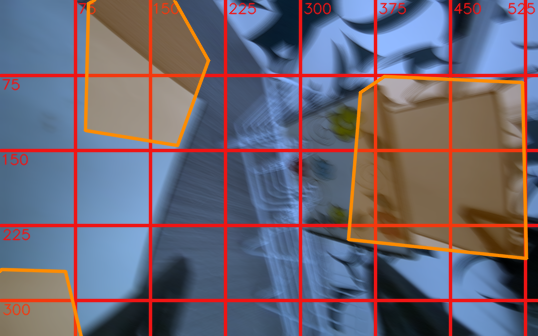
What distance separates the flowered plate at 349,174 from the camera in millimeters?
285 mm
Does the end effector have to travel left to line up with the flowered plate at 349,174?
no
